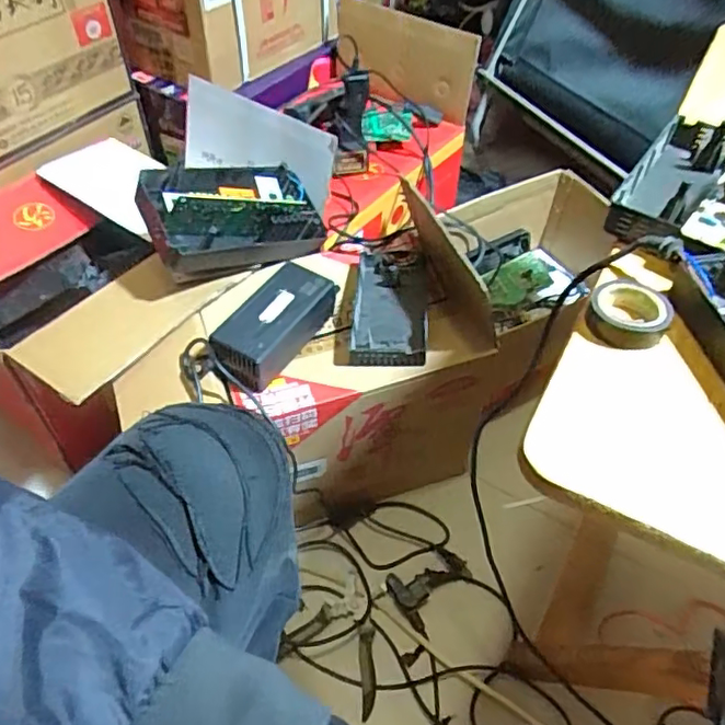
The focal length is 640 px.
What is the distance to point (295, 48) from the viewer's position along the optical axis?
1096 mm

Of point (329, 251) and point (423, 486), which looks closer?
point (329, 251)

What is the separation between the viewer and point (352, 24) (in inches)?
42.63

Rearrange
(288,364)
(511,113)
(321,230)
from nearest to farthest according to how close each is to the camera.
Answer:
(288,364) < (321,230) < (511,113)

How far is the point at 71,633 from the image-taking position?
0.876ft

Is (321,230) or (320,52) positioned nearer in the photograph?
(321,230)

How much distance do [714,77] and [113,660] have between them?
70.3 centimetres

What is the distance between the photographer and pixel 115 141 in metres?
1.036

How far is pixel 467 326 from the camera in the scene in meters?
0.778

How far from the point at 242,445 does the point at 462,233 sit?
789 millimetres

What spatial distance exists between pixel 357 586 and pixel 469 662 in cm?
16.8

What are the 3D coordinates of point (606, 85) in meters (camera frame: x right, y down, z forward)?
(0.418, -0.474, 1.101)

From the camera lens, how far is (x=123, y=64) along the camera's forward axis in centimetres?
102.3

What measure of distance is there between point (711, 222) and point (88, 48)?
89.3cm

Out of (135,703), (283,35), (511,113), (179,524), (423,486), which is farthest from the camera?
(511,113)

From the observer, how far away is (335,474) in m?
0.838

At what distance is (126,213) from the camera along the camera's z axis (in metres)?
1.084

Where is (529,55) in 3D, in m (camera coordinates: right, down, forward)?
(0.309, -0.569, 1.189)

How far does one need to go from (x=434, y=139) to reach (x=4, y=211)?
66.8cm

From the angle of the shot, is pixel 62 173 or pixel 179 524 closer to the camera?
pixel 179 524

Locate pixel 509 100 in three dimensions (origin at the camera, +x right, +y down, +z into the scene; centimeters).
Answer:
(29.0, -51.6, 126.2)

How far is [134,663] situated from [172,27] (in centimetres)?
95.7

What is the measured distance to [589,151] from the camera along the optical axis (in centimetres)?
125.8
